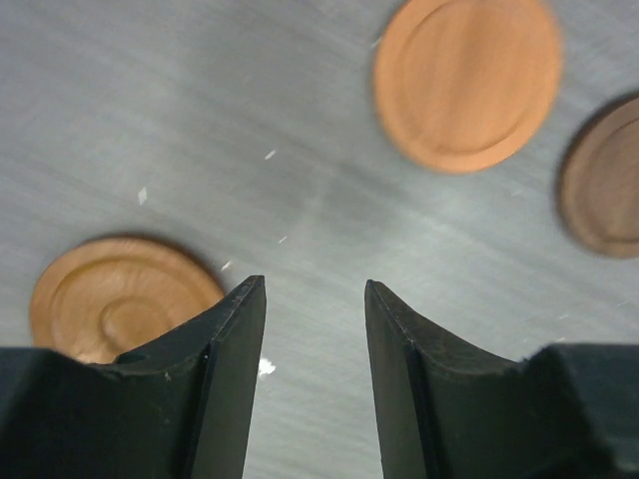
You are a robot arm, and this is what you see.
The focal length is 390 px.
<question>A vertical line starts at the photo's centre and slides sideways. To reach a side edge without ever crossing the pale orange coaster at (469, 69), which way should it slide, left or right?
1) left
2) right</question>
<answer>1</answer>
<question>Which way should the wrist camera pan, left or right, to push the darker brown coaster at (600, 179) out of the image soonest?
1) right
2) left</question>
<answer>2</answer>
